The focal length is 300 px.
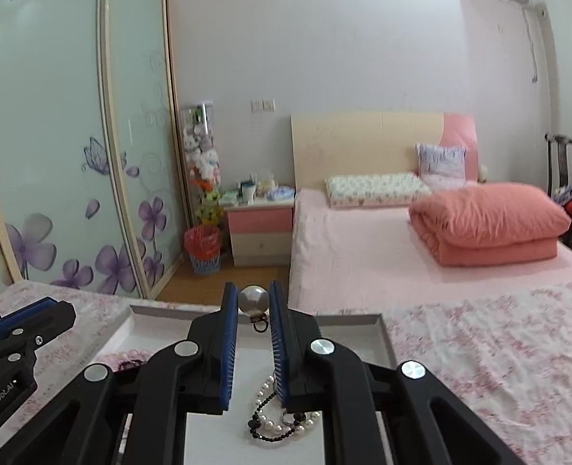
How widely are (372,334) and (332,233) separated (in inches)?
44.31

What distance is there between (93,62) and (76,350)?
4.859ft

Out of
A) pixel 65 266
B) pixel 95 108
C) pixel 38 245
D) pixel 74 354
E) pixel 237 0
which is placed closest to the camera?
pixel 74 354

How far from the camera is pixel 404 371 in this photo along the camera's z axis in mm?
70

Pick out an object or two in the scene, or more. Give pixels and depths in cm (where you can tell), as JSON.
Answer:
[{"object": "matching pearl ornament", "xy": [253, 300], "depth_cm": 12.0}, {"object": "black bead strand", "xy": [253, 424]}]

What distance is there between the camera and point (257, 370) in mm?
296

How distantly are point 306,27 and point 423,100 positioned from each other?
41.19 inches

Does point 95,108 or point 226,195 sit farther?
point 226,195

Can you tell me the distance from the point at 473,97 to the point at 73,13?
9.123ft

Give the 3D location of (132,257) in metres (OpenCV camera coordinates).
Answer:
(-0.874, 0.154, 1.542)

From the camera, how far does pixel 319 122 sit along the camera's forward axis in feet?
6.60

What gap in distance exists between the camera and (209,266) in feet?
6.58

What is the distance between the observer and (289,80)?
6.474ft

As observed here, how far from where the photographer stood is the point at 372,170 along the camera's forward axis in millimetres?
2078

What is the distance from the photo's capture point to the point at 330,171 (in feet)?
6.89

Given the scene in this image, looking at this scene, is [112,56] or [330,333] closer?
[330,333]

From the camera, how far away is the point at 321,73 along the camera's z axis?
1.94 metres

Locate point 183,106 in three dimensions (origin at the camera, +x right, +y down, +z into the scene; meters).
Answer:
(-0.754, -0.942, 1.992)
